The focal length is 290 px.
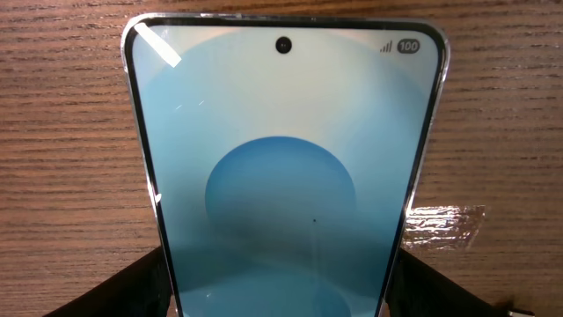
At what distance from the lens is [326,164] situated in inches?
2.79

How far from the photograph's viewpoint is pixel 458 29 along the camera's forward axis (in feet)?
0.219

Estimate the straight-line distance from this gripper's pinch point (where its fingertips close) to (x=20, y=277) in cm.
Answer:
9.4

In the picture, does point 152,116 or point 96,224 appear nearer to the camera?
point 152,116

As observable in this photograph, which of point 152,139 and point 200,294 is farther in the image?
point 200,294

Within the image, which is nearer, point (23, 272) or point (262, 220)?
point (262, 220)

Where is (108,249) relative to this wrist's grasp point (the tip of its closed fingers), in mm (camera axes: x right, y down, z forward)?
(-58, -3, 0)

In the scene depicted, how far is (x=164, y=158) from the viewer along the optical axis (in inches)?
2.78

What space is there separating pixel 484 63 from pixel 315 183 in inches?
2.02

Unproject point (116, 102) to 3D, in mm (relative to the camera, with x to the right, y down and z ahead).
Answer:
(-43, -15, 74)

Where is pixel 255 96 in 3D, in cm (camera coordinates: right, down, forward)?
(-0.6, -1.4, 6.4)

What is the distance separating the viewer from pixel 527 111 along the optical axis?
0.075 m

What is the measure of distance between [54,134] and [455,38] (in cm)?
10.7

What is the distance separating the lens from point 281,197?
75mm

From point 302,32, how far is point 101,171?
0.069 m

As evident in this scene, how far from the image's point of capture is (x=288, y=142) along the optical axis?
6.9 cm

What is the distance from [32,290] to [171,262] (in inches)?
2.55

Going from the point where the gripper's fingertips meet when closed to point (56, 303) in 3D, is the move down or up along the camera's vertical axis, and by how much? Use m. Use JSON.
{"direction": "down", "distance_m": 0.021}

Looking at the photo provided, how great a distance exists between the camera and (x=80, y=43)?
0.224 ft

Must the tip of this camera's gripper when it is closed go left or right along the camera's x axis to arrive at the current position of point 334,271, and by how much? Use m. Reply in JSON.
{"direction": "right", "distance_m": 0.017}

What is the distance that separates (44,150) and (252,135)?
0.203 ft

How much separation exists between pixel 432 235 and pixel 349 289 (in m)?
0.032

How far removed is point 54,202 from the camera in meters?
0.088

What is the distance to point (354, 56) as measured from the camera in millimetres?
61

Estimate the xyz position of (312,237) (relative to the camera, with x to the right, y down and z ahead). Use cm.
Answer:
(0.9, 2.2, 8.0)
